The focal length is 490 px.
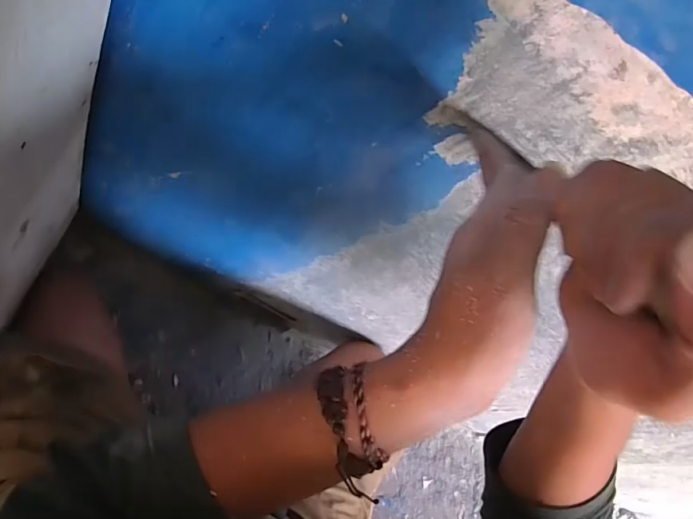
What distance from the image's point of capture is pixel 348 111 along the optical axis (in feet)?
1.09

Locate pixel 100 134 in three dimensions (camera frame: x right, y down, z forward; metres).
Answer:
(-0.256, -0.134, 0.456)

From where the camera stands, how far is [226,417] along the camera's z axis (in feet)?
0.73

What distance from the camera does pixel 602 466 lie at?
0.23 m

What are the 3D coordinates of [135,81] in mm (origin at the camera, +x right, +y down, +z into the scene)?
(-178, -152, 369)

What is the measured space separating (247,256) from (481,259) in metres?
0.43

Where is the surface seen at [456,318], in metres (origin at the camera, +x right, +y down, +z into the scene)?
(0.044, 0.024, 0.195)

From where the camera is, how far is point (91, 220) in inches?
26.45

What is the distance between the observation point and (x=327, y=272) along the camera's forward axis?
1.797 ft

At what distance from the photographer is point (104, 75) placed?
375mm

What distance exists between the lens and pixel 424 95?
0.30 m

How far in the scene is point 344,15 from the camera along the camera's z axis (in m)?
0.27

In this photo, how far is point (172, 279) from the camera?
729 mm
